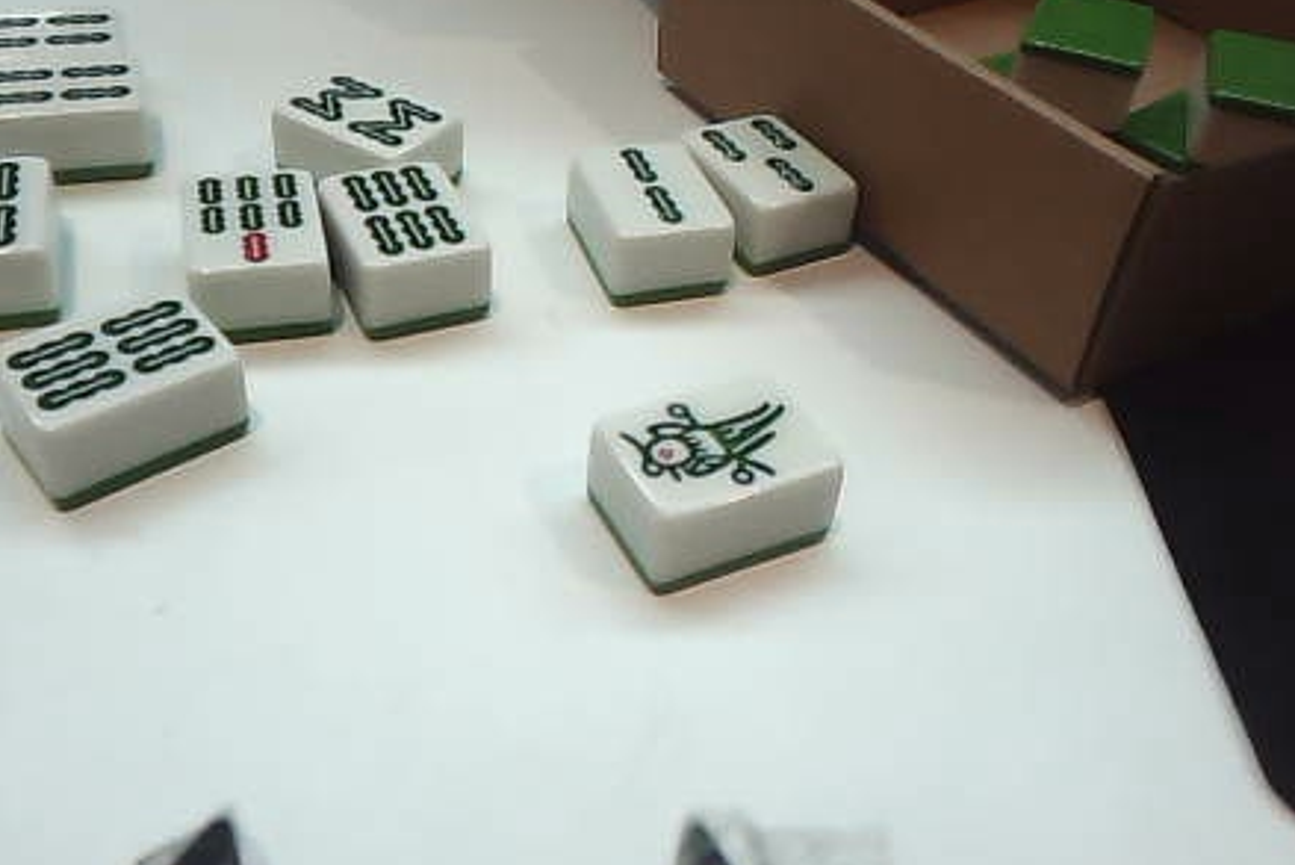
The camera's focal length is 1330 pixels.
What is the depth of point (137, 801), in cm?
22.2
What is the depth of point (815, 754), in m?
0.24
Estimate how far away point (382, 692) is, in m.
0.24
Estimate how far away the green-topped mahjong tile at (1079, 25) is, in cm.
34.9
